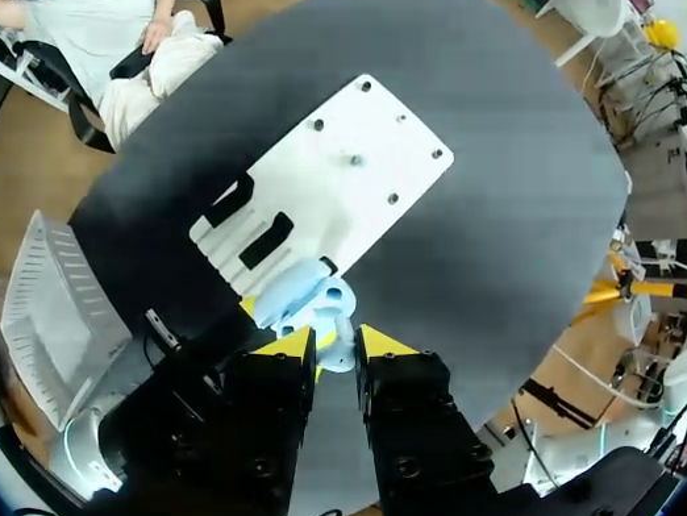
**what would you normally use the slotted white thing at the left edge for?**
it's normally used for holding and carrying things.

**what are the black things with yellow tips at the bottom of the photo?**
gripper fingers

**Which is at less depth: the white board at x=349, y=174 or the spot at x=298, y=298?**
The spot at x=298, y=298

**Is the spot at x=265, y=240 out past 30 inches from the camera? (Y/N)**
N

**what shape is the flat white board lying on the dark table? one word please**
rectangular

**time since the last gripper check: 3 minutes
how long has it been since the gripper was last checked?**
it's been 3 minutes since the last gripper check.

